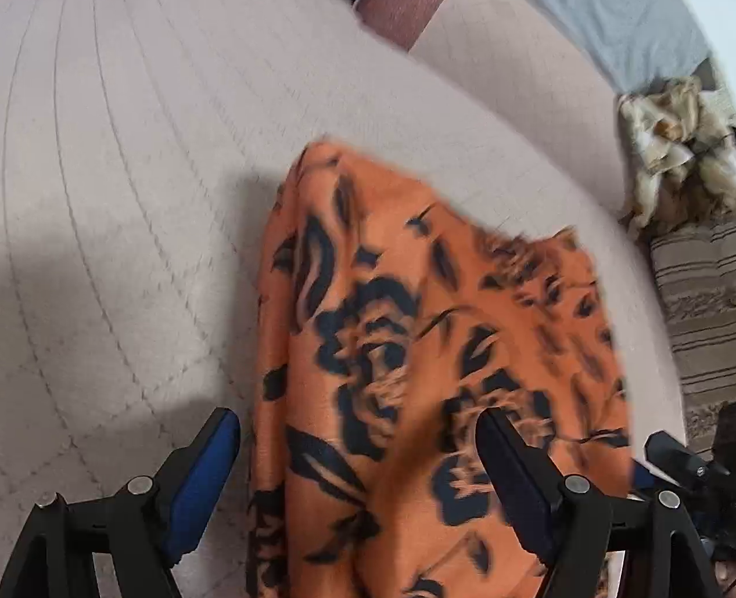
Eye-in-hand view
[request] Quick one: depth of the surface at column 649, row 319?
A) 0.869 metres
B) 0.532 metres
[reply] B
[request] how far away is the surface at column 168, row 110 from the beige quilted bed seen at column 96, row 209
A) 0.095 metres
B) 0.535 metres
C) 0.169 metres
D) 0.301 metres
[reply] A
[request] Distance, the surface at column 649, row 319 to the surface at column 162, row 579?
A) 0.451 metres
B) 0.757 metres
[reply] B
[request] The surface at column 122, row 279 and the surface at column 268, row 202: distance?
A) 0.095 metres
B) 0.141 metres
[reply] A
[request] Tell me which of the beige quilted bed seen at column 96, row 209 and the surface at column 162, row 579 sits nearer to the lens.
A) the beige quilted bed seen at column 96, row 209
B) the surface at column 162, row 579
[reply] B
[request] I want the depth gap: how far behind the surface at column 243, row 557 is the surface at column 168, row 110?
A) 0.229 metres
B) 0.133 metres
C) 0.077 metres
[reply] C
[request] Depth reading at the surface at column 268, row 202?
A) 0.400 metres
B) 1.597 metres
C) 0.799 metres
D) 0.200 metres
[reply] D
